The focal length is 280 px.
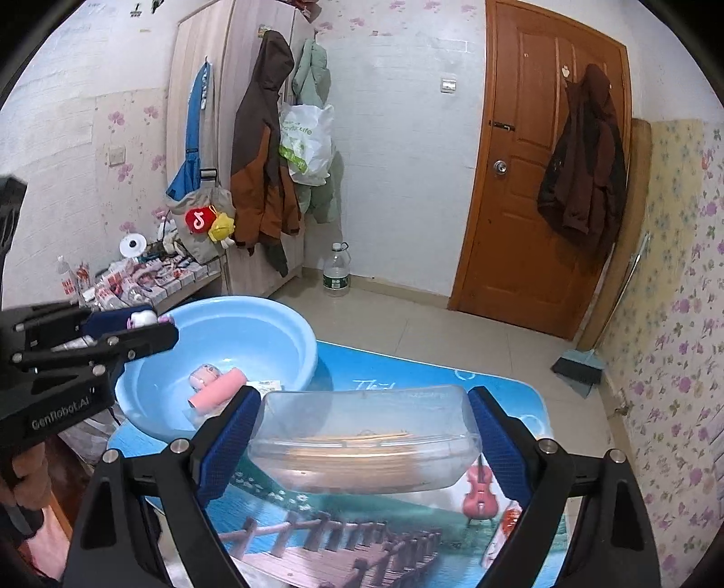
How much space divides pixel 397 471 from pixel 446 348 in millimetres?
1336

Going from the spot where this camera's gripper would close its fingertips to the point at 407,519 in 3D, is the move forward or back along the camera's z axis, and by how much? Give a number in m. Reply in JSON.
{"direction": "forward", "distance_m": 0.093}

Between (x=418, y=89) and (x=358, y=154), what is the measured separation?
0.52 metres

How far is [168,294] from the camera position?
850 mm

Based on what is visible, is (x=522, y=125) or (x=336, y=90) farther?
(x=336, y=90)

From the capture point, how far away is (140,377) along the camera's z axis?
0.26m

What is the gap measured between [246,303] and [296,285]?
56.95 inches

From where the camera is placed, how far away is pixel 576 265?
1.24 metres

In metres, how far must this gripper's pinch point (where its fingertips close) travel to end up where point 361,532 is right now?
0.20

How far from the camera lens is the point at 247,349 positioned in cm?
39.1

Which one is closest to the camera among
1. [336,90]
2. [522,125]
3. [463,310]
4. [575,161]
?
[575,161]

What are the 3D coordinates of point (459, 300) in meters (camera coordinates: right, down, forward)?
(0.595, -0.062, 1.622)

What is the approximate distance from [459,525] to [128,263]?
129.3 centimetres

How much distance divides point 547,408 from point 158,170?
2.18 meters

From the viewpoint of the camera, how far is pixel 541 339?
1460mm

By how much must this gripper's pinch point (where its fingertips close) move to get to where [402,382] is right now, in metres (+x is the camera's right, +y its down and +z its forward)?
(0.059, 0.072, 0.277)

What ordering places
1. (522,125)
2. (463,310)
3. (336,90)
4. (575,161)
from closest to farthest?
1. (575,161)
2. (522,125)
3. (336,90)
4. (463,310)

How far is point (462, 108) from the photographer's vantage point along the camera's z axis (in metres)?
1.09

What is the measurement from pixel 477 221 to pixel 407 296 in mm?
637

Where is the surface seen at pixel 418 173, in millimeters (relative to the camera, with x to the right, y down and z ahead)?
(305, -744, 1356)

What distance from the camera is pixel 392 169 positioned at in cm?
138.5

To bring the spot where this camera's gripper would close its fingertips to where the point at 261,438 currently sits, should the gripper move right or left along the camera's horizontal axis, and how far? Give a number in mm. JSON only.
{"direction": "left", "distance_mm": 41}

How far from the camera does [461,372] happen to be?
42.8 centimetres

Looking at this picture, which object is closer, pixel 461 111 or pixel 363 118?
pixel 461 111

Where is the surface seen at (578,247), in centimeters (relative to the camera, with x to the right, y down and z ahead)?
(122.6, -35.9, 119.1)

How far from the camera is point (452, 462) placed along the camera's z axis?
94 millimetres
